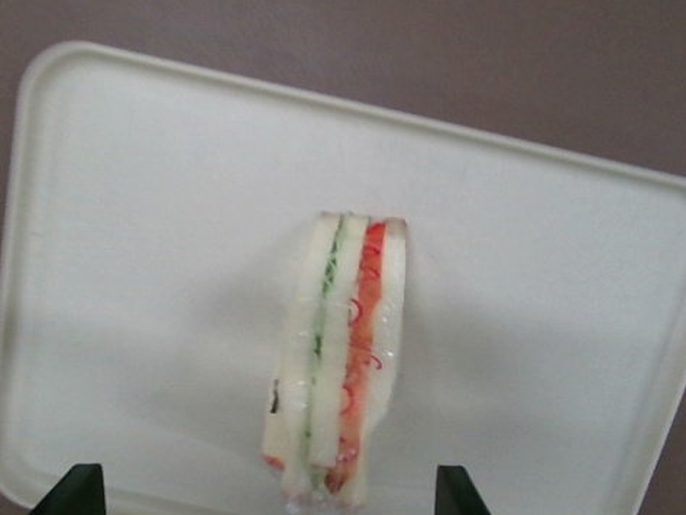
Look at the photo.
Along the viewing direction, how far away is the cream tray at (141, 303)? Report lengths in mm. Reply in plain English.
The estimated depth of the cream tray at (141, 303) from the camera is 311 millimetres.
camera to the point at (96, 268) distance pls
Report lengths in mm. Reply in plain English.
The scene depth at the point at (96, 268) is 308 millimetres.
Which is farther out, the sandwich at (335, 375) or the point at (598, 514)? Reply in plain English.
Of the pair the sandwich at (335, 375) and the point at (598, 514), the one farther out is the point at (598, 514).
How far is the point at (161, 496) from me, looking through this camera? Report lengths in mm. Reply in plain English.
The distance from the camera to the point at (161, 496) is 327 millimetres.
